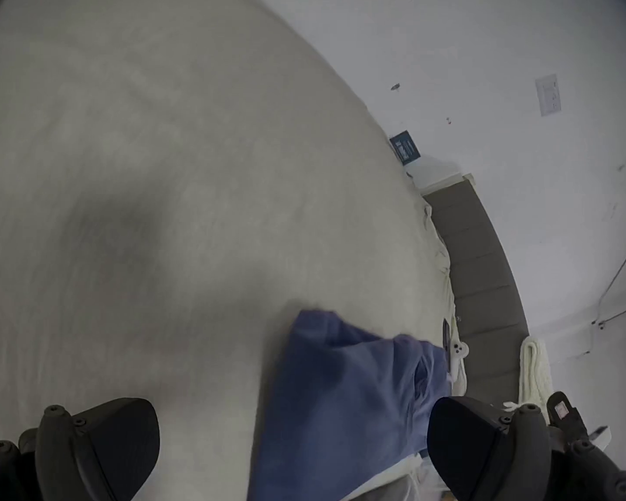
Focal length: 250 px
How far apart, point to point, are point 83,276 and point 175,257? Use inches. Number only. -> 1.9
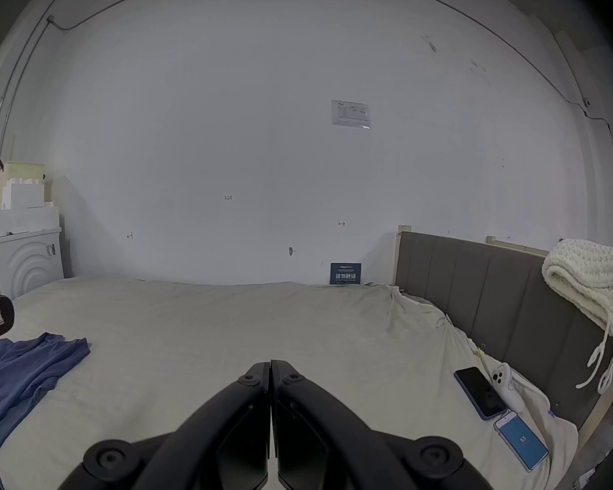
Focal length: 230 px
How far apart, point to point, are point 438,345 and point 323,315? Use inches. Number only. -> 16.0
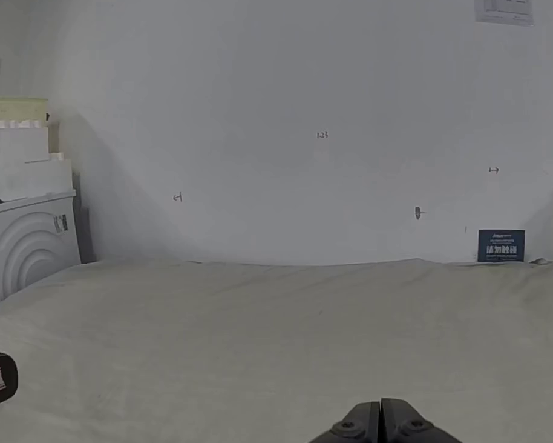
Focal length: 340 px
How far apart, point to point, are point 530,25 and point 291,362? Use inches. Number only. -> 52.1
